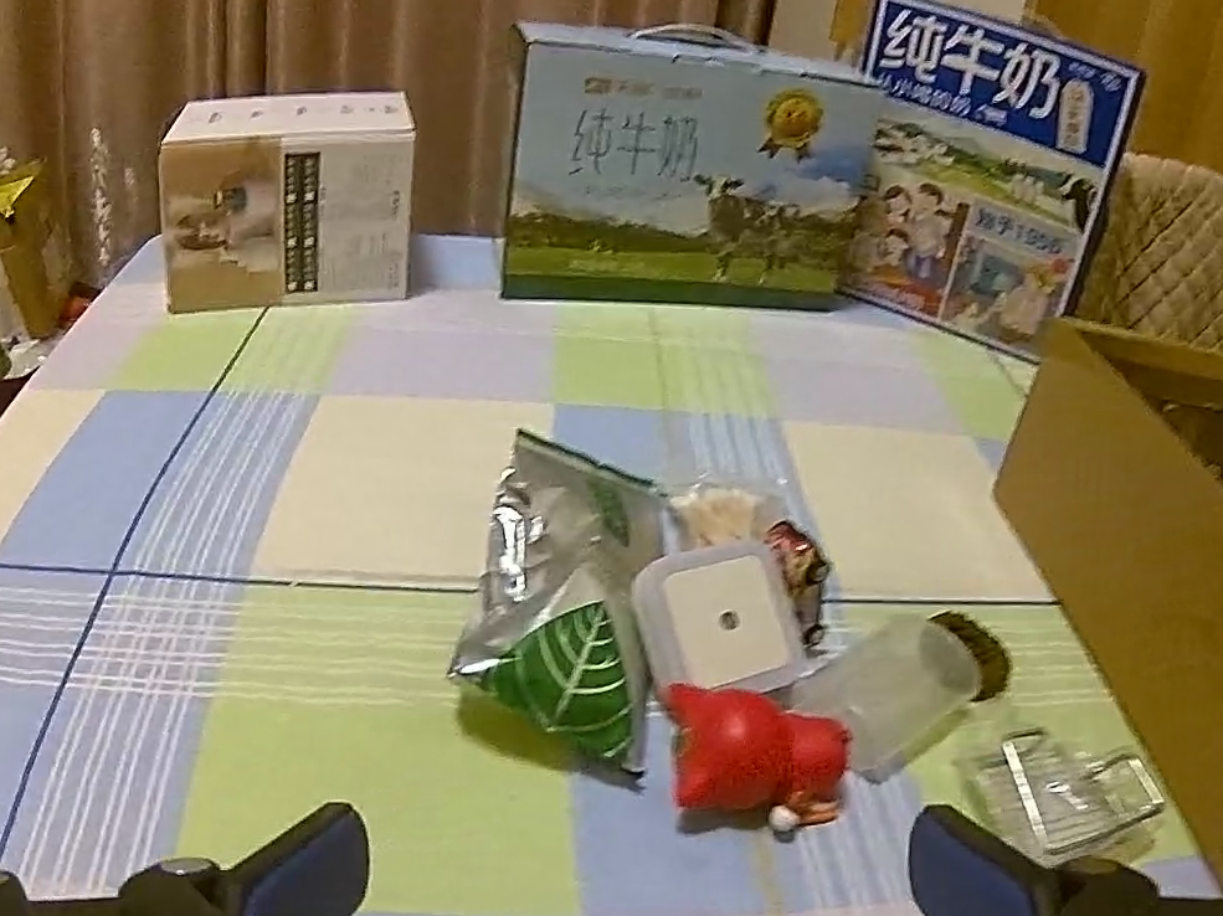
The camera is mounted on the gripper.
Question: Sweeping a vertical line from the image's left edge toward its right, would it reach the red figurine before the green leaf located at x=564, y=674?
[1] yes [2] no
Answer: [2] no

Question: If you extend the line from the red figurine through the green leaf beyond the green leaf, does it keep heading left or right horizontally?
[1] right [2] left
Answer: [2] left

